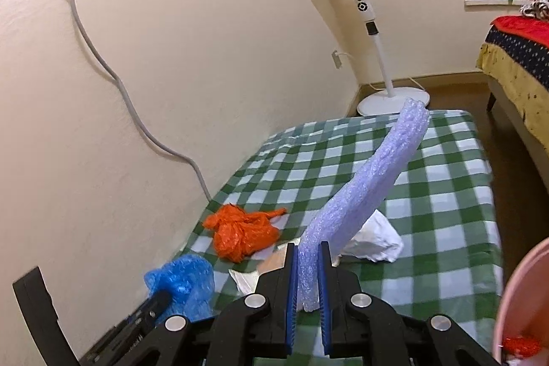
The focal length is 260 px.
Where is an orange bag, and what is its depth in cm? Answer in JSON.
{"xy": [242, 232], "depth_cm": 34.6}
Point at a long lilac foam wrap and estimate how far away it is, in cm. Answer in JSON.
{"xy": [352, 206], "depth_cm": 13.0}
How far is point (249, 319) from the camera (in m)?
0.069
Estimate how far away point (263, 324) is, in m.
0.070
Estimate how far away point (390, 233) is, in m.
0.277
